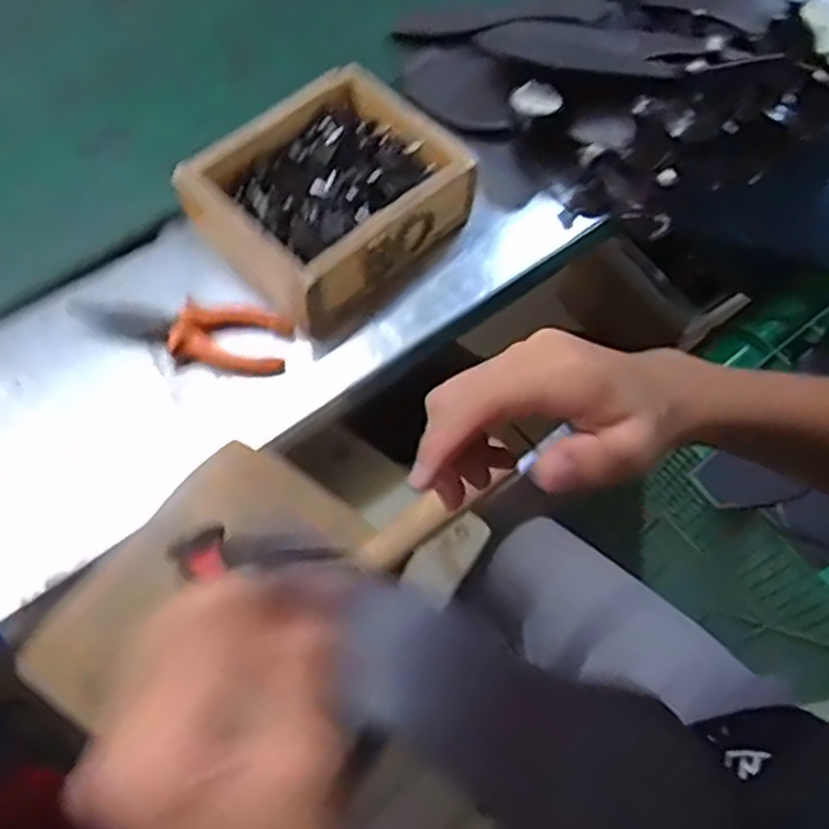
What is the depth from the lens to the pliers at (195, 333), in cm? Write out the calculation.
Edge pixels: (70, 308), (294, 333)
Physical size parallel to the image plane ≈ 16.6 cm
Size in pixels = √((294 - 70)² + (333 - 308)²) = 225 px
Focal length ≈ 760 px
Distance = focal length · physical size / size in pixels = 760 · 16.6 / 225 = 56.1 cm
